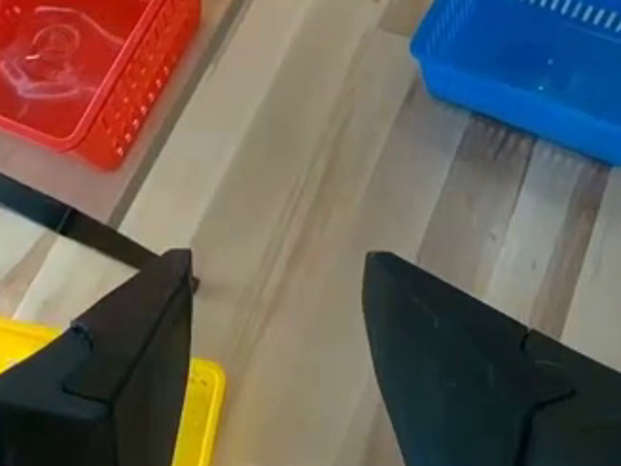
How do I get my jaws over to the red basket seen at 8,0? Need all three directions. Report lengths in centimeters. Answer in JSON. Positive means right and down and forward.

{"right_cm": -13, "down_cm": -3, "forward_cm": 23}

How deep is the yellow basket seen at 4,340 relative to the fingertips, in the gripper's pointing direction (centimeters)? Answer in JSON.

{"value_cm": 21}

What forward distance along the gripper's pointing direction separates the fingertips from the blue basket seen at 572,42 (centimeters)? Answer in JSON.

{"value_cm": 32}

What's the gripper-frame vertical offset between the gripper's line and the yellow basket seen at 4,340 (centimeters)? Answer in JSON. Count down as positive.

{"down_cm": 16}

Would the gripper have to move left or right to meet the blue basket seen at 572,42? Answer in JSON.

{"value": "right"}

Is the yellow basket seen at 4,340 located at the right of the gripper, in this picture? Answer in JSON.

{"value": false}

